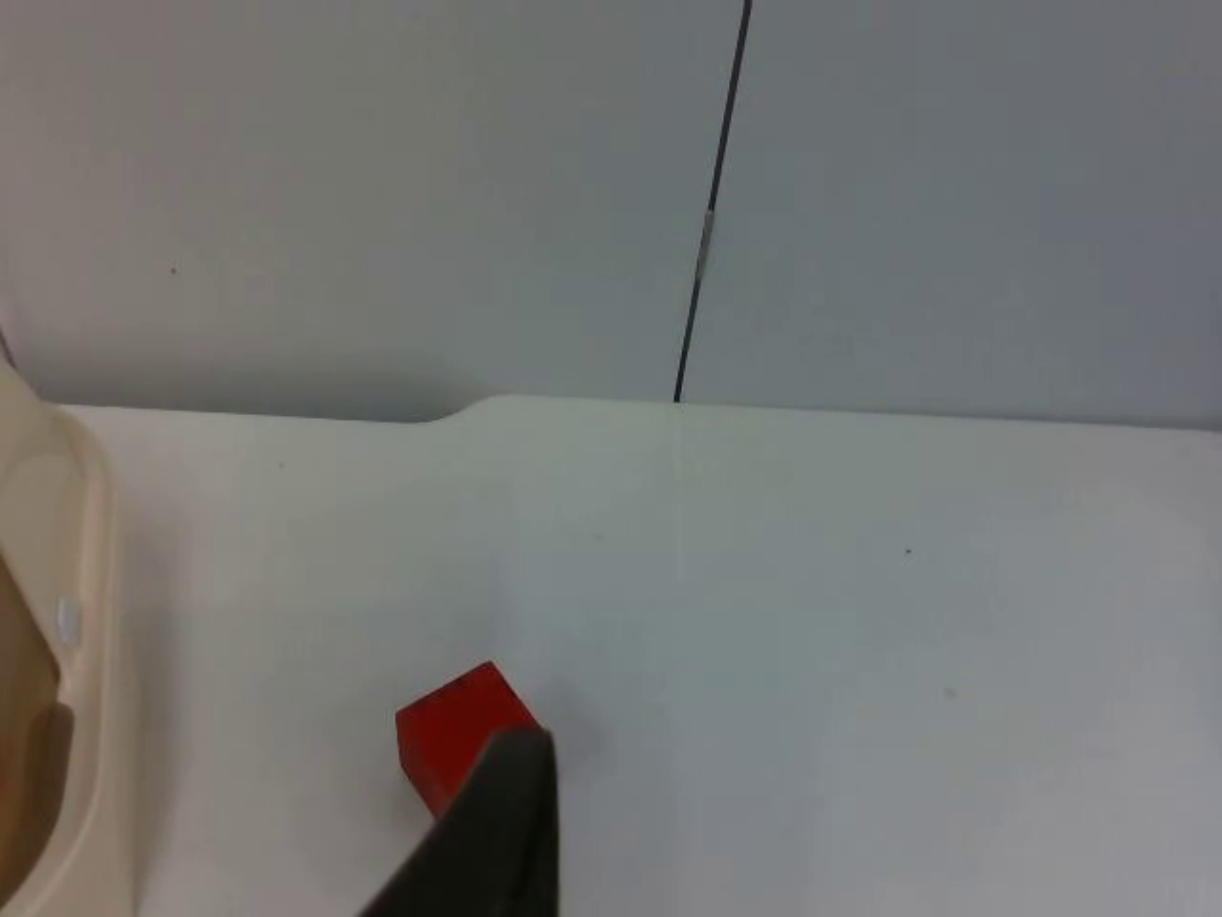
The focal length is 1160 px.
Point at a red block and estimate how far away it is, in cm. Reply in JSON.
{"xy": [447, 726], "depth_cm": 50.9}
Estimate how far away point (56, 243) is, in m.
0.637
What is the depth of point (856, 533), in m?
0.672
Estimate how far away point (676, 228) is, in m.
0.631
